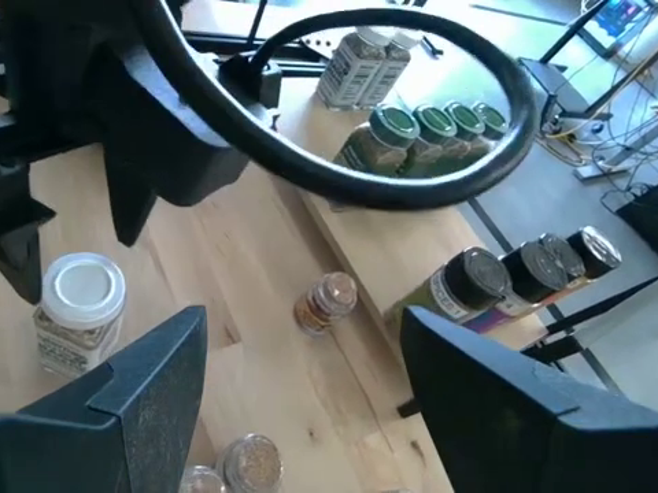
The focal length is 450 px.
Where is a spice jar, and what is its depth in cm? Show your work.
Position in the image: (328, 301)
Opposite edges: (312, 288), (339, 317)
Apparent span = sqrt((339 - 312)^2 + (317 - 288)^2) = 40 px
True span ≈ 3.4 cm
Depth = focal length * true span / apparent span = 450 * 3.4 / 40 = 38.2 cm
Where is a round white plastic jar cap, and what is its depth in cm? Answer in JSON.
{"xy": [84, 281], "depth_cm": 24.9}
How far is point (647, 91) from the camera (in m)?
3.066
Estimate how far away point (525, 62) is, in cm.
306.6
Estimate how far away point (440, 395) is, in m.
0.086
